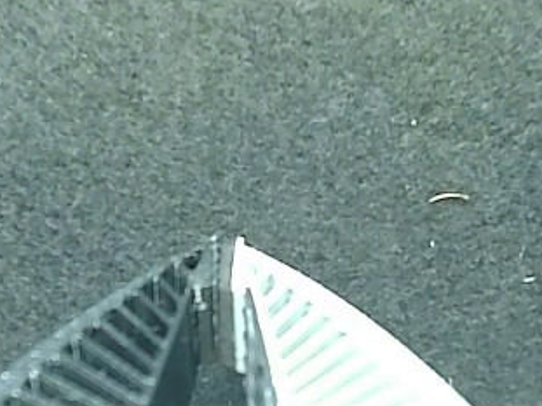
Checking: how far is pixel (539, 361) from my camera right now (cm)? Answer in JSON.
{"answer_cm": 13.0}
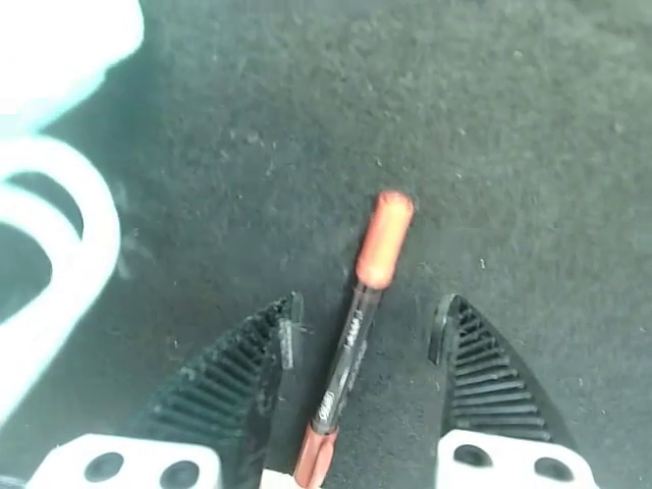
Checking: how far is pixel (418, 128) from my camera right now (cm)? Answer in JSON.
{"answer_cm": 11.9}
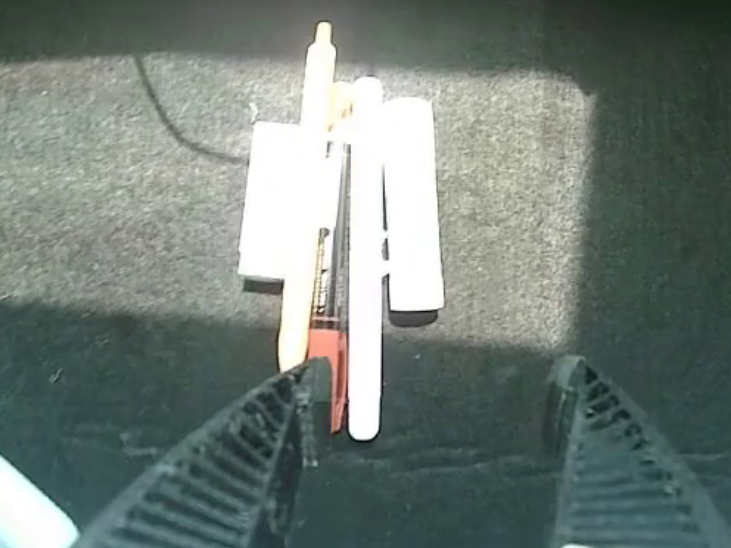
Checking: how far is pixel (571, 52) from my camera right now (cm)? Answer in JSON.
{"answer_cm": 28.2}
